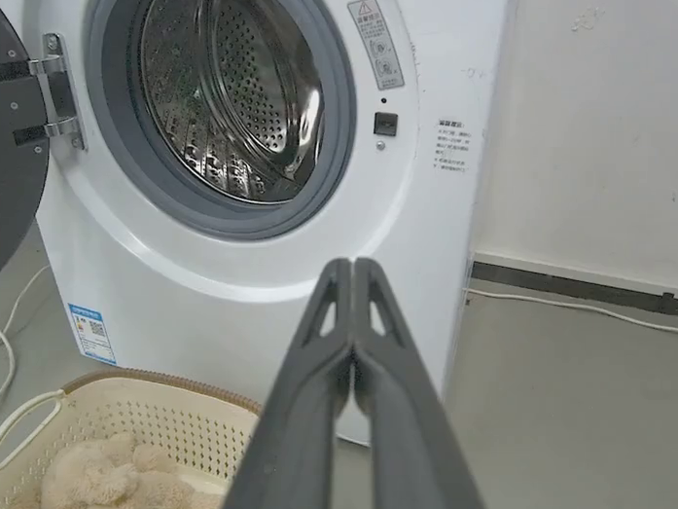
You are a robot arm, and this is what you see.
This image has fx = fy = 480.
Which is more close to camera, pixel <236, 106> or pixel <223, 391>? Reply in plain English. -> Between pixel <236, 106> and pixel <223, 391>, the lens is nearest to pixel <223, 391>.
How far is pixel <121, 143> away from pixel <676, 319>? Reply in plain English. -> The straight-line distance between pixel <121, 143> and pixel <676, 319> is 105.6 centimetres.
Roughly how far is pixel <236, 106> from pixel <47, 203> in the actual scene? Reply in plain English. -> Between pixel <236, 106> and pixel <47, 203>, the distance is 38.1 centimetres.
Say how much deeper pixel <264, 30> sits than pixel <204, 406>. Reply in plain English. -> Pixel <264, 30> is farther from the camera than pixel <204, 406> by 20.9 centimetres.
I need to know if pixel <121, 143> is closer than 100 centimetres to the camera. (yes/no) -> yes
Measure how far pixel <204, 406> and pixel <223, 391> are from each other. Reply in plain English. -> Taking depth into account, pixel <204, 406> and pixel <223, 391> are 3.9 centimetres apart.
